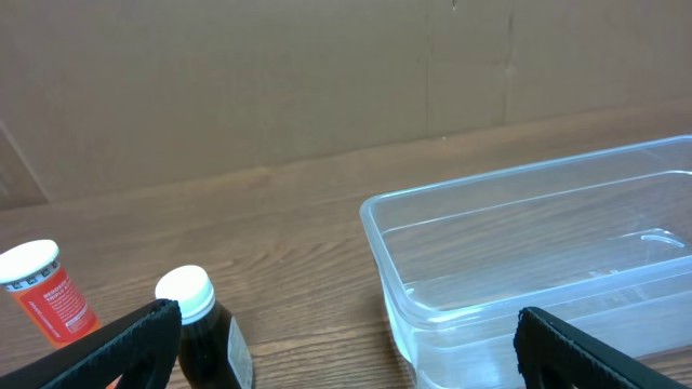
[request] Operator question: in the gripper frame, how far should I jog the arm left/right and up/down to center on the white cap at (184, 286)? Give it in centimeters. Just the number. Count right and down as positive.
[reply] (-9.3, 6.4)
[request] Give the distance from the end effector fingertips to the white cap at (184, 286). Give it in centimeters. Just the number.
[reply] 14.3
